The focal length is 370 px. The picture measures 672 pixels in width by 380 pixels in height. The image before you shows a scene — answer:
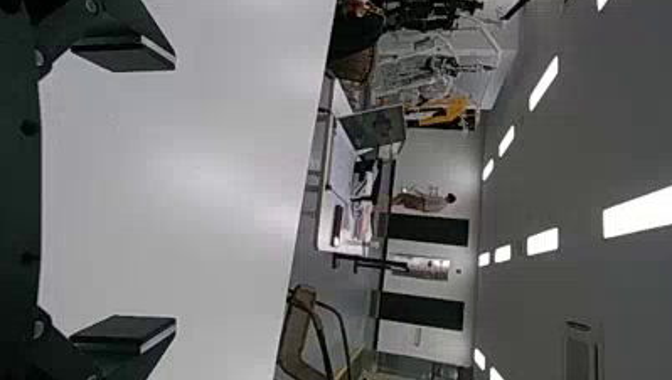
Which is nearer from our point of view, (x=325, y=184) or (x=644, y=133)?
(x=325, y=184)

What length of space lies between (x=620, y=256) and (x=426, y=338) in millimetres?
7836

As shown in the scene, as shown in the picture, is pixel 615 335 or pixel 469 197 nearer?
pixel 615 335

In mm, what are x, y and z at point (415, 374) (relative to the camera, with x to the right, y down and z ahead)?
(2171, 5061, 9887)

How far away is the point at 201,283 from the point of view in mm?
405

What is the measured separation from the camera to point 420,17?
322.3cm

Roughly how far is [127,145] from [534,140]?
6544mm

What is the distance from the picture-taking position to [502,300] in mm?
6989

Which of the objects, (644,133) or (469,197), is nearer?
(644,133)

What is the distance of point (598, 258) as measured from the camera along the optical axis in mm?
3408

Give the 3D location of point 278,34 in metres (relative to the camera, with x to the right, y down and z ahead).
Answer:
(-0.083, -0.227, 0.535)

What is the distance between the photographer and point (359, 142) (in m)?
1.489

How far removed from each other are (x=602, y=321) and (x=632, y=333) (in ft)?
1.616

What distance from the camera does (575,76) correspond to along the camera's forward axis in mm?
4384

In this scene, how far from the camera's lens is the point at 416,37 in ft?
16.072

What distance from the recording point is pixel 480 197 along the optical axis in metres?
9.947

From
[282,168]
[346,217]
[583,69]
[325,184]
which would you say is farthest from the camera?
[583,69]

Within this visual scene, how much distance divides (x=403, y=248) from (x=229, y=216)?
1033.2 centimetres

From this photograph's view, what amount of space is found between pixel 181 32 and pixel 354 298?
6838 millimetres

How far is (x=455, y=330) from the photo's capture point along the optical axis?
983.5 centimetres

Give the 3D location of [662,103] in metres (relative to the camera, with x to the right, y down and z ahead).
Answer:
(2.462, -0.655, 2.659)

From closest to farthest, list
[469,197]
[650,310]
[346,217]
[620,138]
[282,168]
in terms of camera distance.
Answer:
[282,168] → [346,217] → [650,310] → [620,138] → [469,197]

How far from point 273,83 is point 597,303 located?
399.9 cm
